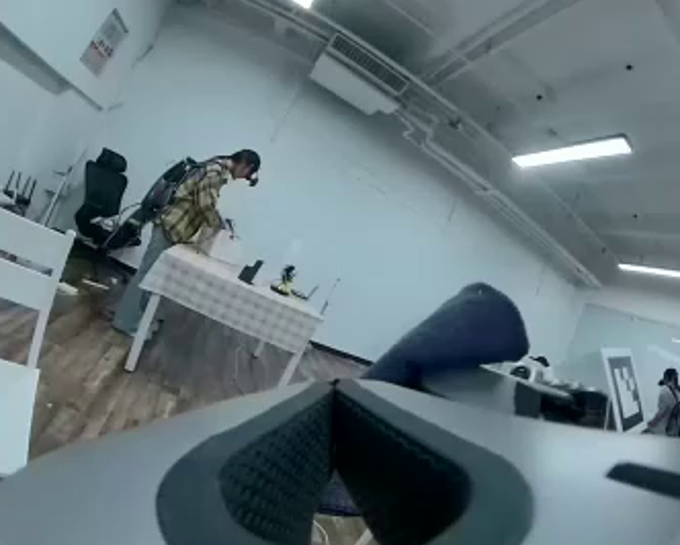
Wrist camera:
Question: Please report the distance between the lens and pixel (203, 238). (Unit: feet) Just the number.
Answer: 6.4

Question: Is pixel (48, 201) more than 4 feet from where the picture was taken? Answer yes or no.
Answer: yes

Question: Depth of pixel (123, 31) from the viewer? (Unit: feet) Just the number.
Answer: 6.4

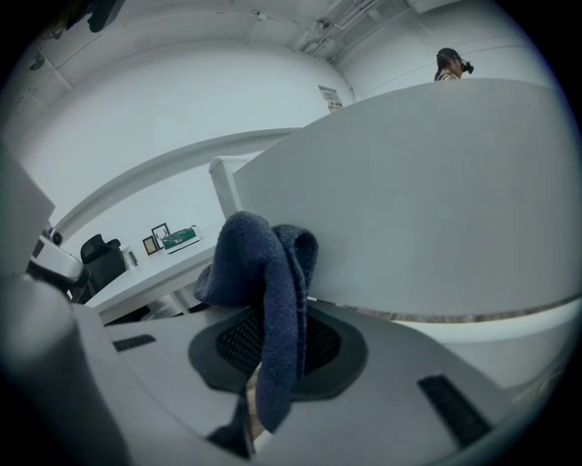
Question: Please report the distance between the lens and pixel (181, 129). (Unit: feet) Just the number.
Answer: 2.7

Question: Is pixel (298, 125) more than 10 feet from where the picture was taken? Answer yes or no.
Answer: no

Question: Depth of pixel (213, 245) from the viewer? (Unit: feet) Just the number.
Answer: 1.1

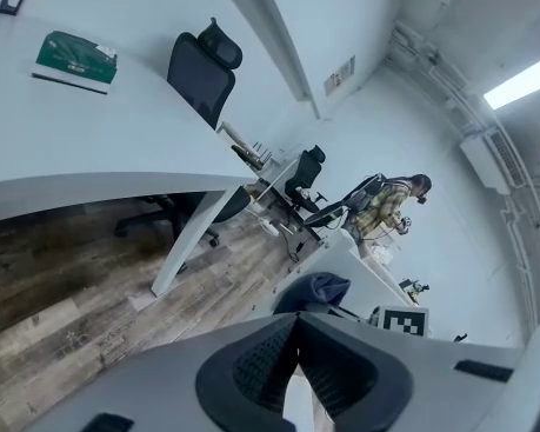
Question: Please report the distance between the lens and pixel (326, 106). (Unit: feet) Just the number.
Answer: 7.5

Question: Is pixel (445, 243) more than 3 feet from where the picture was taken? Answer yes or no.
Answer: yes

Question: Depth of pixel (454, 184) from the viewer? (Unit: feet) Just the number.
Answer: 6.2

